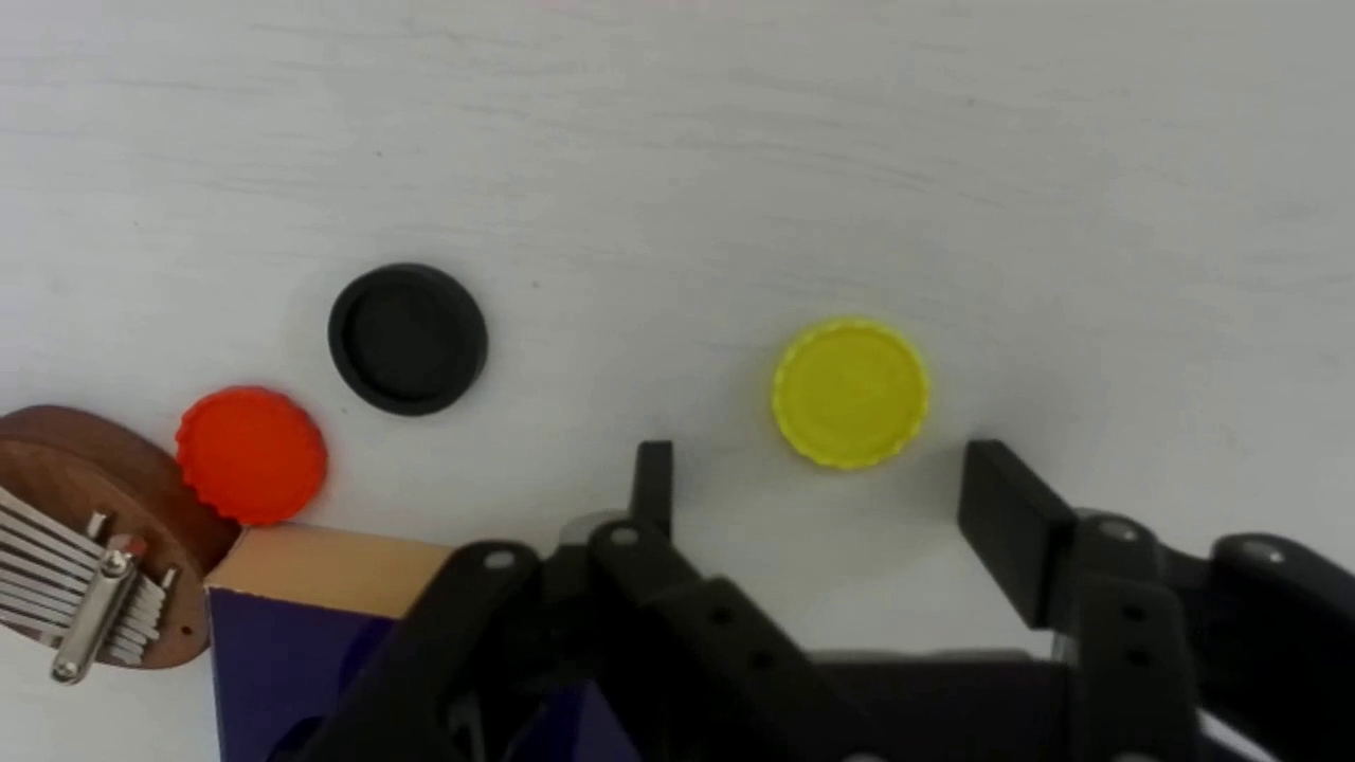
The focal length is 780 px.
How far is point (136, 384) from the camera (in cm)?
17.6
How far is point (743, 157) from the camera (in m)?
0.15
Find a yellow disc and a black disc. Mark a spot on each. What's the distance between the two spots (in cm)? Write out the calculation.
Yellow disc: at (849, 387), depth: about 16.1 cm
Black disc: at (407, 321), depth: about 16.2 cm
Offset across the image: about 9.3 cm
Depth offset = 16.2 - 16.1 = 0.1 cm
Distance = sqrt(offset across the image^2 + depth offset^2) = sqrt(9.3^2 + 0.1^2) = 9.3 cm
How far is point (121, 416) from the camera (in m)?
0.18
